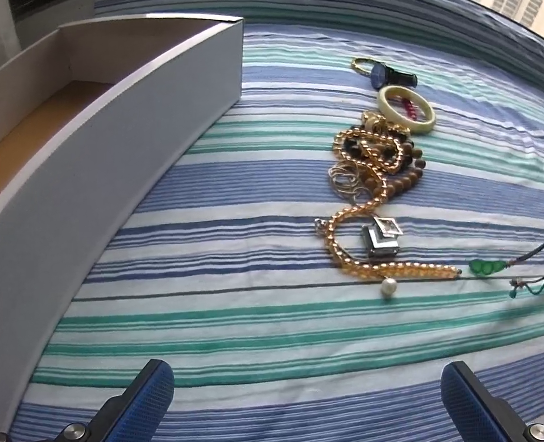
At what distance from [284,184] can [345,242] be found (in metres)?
0.072

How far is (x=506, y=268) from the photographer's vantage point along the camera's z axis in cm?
23.0

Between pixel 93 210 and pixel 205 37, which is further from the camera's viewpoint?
pixel 205 37

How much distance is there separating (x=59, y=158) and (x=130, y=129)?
6.4 centimetres

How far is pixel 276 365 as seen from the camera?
0.179 m

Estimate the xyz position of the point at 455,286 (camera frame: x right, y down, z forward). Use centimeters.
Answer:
(14.3, 4.8, 21.7)

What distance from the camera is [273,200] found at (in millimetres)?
256

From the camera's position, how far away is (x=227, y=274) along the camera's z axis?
216 millimetres

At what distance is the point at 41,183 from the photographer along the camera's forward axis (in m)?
0.147

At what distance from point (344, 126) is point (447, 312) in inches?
8.60

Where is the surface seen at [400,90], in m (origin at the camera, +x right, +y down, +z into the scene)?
(0.158, -0.175, 0.367)

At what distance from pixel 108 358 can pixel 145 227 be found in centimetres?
10.3

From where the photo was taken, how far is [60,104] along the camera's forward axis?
1.184 feet

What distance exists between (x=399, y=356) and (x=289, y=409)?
0.080 meters

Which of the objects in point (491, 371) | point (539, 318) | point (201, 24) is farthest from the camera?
point (201, 24)

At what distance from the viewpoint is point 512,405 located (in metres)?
0.156

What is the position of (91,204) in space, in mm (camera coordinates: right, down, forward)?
(-124, -15, 196)

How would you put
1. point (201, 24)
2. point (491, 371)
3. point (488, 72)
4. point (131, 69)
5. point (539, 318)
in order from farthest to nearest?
point (488, 72) → point (131, 69) → point (201, 24) → point (539, 318) → point (491, 371)

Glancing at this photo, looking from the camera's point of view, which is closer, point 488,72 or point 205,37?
point 205,37

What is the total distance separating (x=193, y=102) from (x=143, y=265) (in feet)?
0.483

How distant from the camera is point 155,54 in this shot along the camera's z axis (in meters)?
0.324

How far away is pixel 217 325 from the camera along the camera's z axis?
0.193m

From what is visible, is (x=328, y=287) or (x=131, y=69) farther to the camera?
(x=131, y=69)
